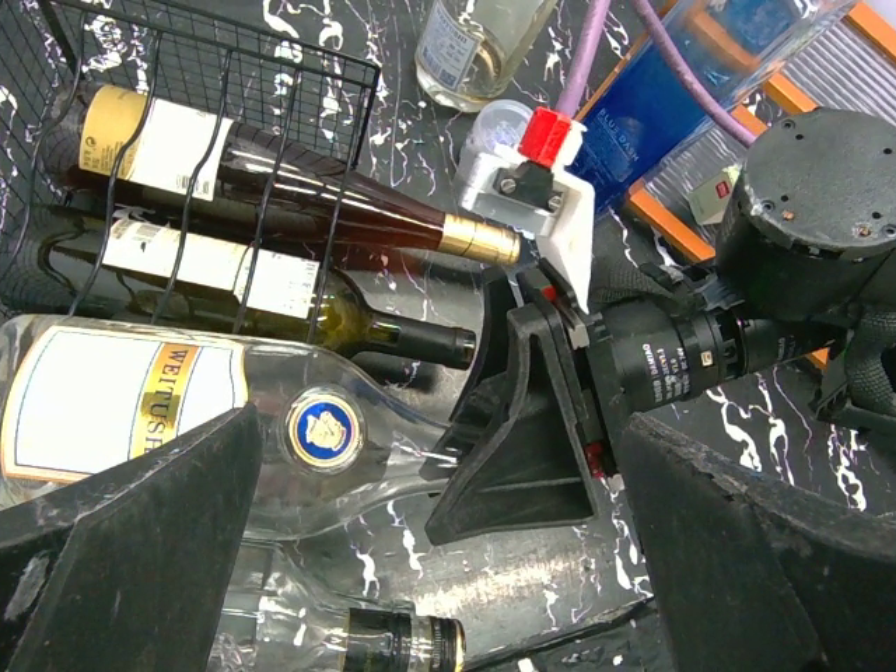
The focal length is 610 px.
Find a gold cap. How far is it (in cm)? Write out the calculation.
Position in the image: (480, 241)
Edges: (443, 231), (520, 251)
Apparent span = sqrt((520 - 443)^2 + (251 - 231)^2) = 80 px
Actual span ≈ 6.2 cm
Distance = focal length * actual span / apparent span = 610 * 6.2 / 80 = 47.3 cm
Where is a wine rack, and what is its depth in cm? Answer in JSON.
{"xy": [101, 38], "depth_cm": 46.8}
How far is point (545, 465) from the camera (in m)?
0.262
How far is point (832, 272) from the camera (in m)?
0.205
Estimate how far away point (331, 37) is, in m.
0.524
